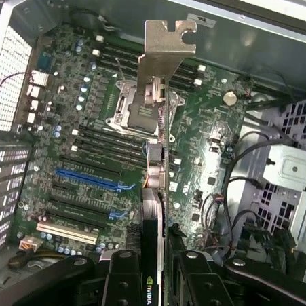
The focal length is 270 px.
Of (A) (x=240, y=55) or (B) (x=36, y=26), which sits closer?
(B) (x=36, y=26)

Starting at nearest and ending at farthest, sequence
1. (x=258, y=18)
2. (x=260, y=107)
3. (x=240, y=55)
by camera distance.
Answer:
(x=258, y=18)
(x=240, y=55)
(x=260, y=107)

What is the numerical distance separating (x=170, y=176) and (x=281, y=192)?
0.15 meters

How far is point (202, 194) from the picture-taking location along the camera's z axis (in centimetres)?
39.4

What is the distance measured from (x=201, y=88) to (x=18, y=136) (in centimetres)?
26.6

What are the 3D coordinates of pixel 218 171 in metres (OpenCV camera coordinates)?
(0.097, 0.027, 0.398)

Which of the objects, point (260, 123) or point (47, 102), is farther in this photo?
point (260, 123)

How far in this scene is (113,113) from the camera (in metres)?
0.38

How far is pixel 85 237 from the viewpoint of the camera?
0.38 metres

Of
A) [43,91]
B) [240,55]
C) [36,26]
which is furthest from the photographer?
[43,91]

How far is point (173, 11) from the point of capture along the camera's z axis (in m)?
0.26

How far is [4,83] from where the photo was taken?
0.947 feet

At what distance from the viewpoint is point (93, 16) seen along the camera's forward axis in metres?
0.33

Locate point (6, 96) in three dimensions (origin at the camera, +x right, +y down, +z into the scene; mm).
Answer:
(-172, -66, 304)

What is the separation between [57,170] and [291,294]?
1.119 ft

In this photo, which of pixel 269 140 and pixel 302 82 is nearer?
pixel 269 140

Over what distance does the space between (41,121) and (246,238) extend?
0.32m

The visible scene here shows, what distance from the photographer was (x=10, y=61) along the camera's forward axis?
0.954 ft

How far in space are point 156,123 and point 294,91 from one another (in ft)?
0.70

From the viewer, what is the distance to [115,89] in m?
0.38

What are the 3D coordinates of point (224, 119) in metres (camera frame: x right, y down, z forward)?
(0.105, -0.049, 0.396)

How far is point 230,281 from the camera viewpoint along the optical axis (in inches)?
3.84

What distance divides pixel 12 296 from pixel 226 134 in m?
0.36
